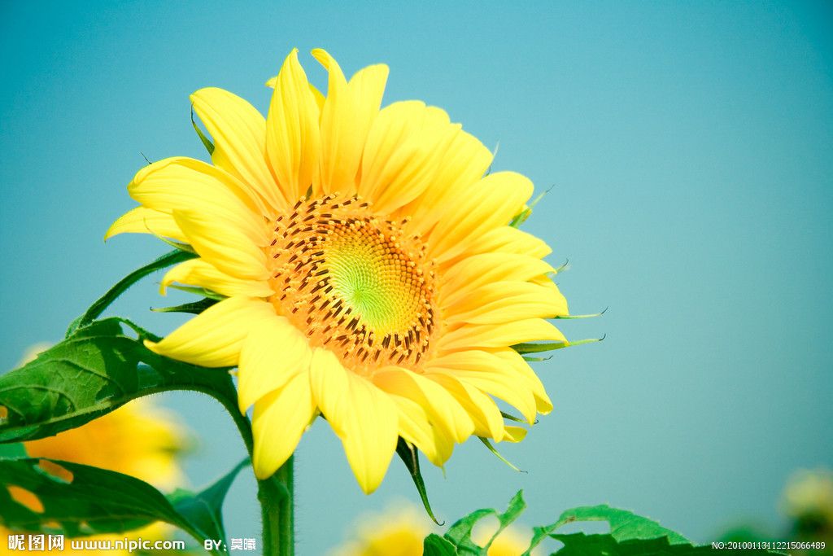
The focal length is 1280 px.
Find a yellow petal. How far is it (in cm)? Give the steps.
Position in the image: (292, 129)
Opposite edges: (292, 50), (294, 201)
Size in the image = sqrt((294 - 292)^2 + (201 - 50)^2) = 151 px
Actual size: about 5.6 cm
Depth = focal length * actual size / size in the image = 1280 * 5.6 / 151 = 47.5 cm
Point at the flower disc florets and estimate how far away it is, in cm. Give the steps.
Position in the image: (352, 282)
Opposite edges: (290, 213), (419, 360)
Size in the image = sqrt((419 - 290)^2 + (360 - 213)^2) = 196 px
Actual size: about 7.8 cm
Depth = focal length * actual size / size in the image = 1280 * 7.8 / 196 = 50.9 cm
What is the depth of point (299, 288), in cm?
48.6
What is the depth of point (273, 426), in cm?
41.0
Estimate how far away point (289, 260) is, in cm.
49.0
